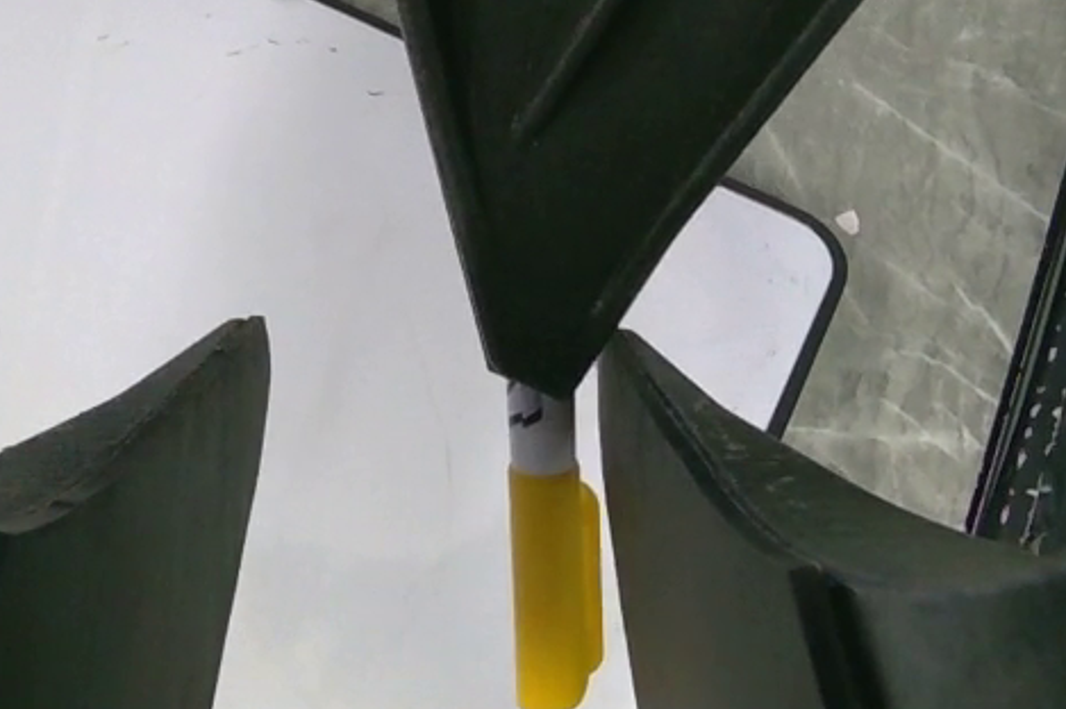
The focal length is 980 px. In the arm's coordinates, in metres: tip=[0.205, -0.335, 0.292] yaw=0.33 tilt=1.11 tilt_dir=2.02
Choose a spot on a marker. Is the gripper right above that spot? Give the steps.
Marker: pixel (551, 503)
Where the gripper would land: (611, 405)
Error right in the image ≈ 0.018 m (measured parallel to the ground, though from here the point appears left of the landing spot)
Error up in the image ≈ -0.023 m
Image right, in the arm's axes = (cos(yaw), sin(yaw)) = (cos(0.33), sin(0.33)) = (0.946, 0.324)
Image up, in the arm's axes = (-sin(yaw), cos(yaw)) = (-0.324, 0.946)
Move = error right × image right + error up × image up = 0.018 × (0.946, 0.324) + (-0.023) × (-0.324, 0.946) = (0.024, -0.016) m
Goal = tip + move = (0.205, -0.335) + (0.024, -0.016) = (0.229, -0.351) m
Distance to move = √(0.024² + (-0.016)²) = 0.029 m
Lined up (within 0.02 m)? 0.029 ≥ 0.02, so no
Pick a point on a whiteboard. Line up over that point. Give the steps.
Whiteboard: pixel (76, 155)
Where the gripper would land: (611, 405)
Error right in the image ≈ -0.193 m
Error up in the image ≈ 0.090 m
Image right, in the arm's axes = (cos(yaw), sin(yaw)) = (cos(0.33), sin(0.33)) = (0.946, 0.324)
Image up, in the arm's axes = (-sin(yaw), cos(yaw)) = (-0.324, 0.946)
Move = error right × image right + error up × image up = -0.193 × (0.946, 0.324) + 0.090 × (-0.324, 0.946) = (-0.212, 0.023) m
Goal = tip + move = (0.205, -0.335) + (-0.212, 0.023) = (-0.007, -0.312) m
Distance to move = √((-0.212)² + 0.023²) = 0.213 m
Lined up before the move (within 0.02 m)? 0.213 ≥ 0.02, so no
